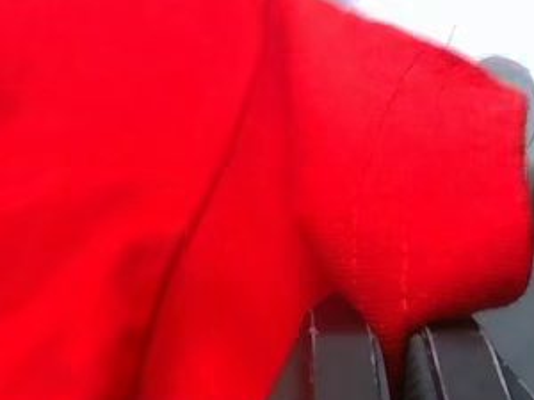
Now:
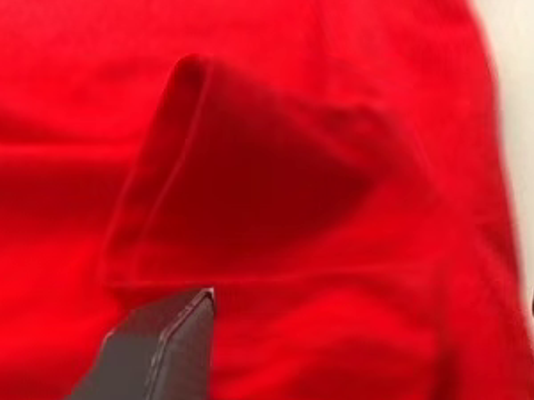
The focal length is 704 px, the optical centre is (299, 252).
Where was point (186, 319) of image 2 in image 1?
on the gripper
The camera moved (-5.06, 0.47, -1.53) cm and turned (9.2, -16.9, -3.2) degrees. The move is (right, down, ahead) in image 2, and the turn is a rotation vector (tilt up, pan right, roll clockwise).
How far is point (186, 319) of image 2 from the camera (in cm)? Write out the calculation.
Same point in image 1: it moves with the camera, so can't triangulate
Depth by eye ≈ 8.2 cm
